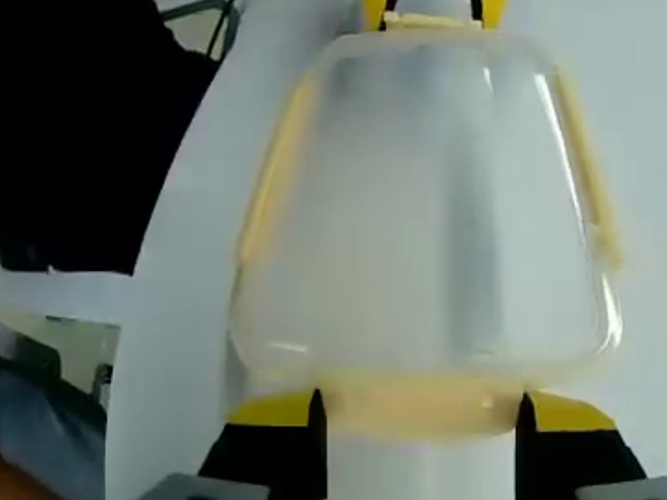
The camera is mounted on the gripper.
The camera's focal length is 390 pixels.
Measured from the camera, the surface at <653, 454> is fifteen centimetres away.
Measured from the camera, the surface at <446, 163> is twenty-two centimetres away.
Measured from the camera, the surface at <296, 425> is nine centimetres away.
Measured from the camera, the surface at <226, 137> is twenty-nine centimetres away.
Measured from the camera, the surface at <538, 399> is nine centimetres away.
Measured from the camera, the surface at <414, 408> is eleven centimetres away.
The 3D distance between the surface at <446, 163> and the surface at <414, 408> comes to fifteen centimetres.
